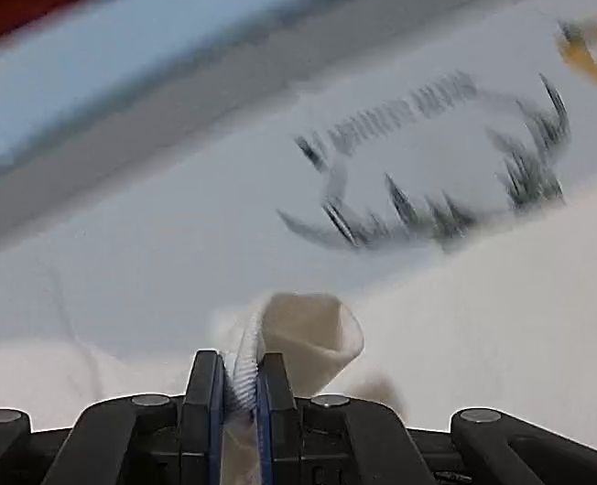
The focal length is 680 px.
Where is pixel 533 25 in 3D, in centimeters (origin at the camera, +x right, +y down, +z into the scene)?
(16.9, -15.2, 45.1)

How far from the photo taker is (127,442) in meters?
0.085

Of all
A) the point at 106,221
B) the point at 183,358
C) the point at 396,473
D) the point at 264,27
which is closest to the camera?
the point at 396,473

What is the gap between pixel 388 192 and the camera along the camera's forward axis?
370 mm

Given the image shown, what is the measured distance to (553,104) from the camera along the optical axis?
0.388 m

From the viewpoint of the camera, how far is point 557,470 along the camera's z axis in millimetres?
80

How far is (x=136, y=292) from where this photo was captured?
0.361 meters

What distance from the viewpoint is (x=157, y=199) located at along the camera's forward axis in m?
0.412

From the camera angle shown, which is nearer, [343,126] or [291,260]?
[291,260]

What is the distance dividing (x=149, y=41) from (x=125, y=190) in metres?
0.167

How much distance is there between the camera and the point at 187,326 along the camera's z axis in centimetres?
33.6

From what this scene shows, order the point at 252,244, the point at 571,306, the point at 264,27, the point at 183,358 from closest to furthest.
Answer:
the point at 571,306 → the point at 183,358 → the point at 252,244 → the point at 264,27

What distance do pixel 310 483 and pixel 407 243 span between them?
0.256 metres

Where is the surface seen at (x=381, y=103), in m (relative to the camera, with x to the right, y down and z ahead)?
(0.053, -0.087, 0.427)

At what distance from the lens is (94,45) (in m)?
0.543

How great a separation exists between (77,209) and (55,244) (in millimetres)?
32

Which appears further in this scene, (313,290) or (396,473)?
(313,290)

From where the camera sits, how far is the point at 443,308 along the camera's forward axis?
1.011ft

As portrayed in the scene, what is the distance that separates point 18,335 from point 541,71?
0.356 meters

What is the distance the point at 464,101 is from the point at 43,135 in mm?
310

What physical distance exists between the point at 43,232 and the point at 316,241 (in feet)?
0.595

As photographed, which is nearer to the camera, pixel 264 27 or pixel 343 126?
pixel 343 126

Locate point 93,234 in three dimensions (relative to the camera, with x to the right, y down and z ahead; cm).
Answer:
(-12.4, -0.4, 40.3)
